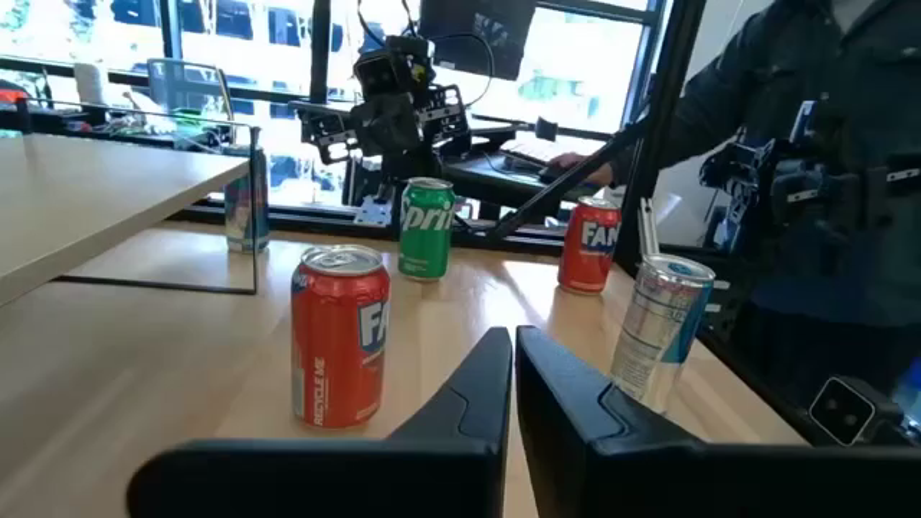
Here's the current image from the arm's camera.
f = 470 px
Could the gripper sweep through the whole right half of the photo and hit the slim can at (672, 287)?
=> Yes
Suppose the slim can at (672, 287) gets flicked horizontally so it crosses the whole picture before leaving. Does it go left or right?
=> Left
To close the sideways distance to the red can at (340, 281), should the arm shift right or left as seen by the wrist camera?
=> Left
Suppose the red can at (340, 281) stays put and the gripper edges left from the camera's view. Does the gap between them shrink?
=> Yes
